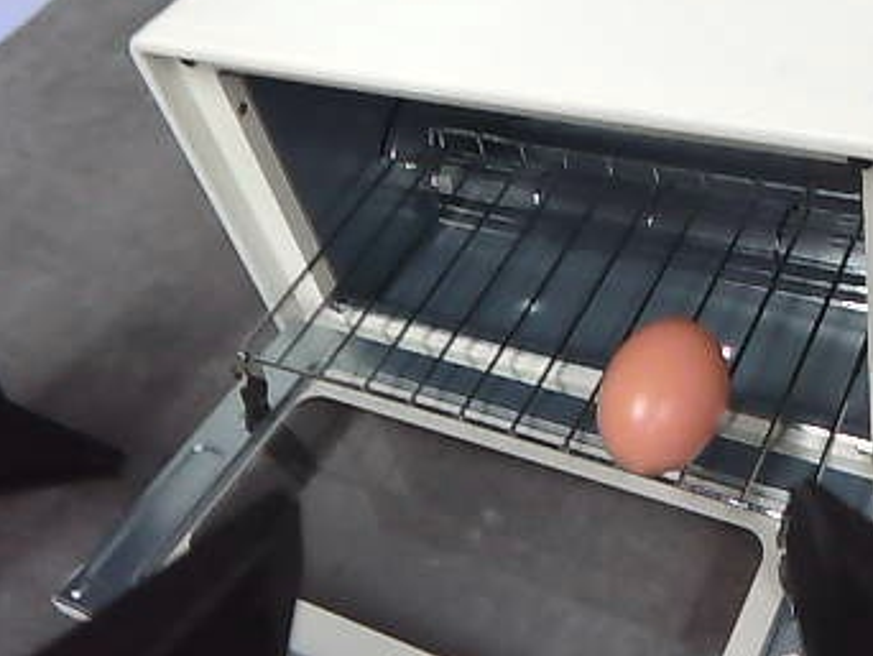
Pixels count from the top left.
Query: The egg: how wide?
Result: Probably around 4.4 cm.
